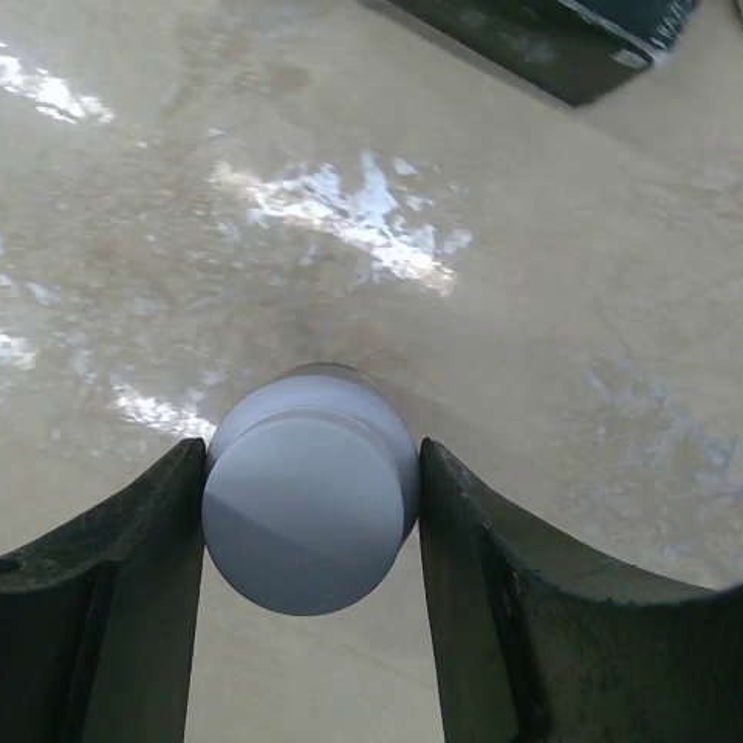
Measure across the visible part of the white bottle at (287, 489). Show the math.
True span ≈ 4.5 cm
Edges: (206, 489), (418, 489)
Apparent span = 418 - 206 = 212 px
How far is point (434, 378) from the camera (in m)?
0.233
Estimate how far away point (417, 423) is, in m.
0.236
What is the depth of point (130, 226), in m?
0.218
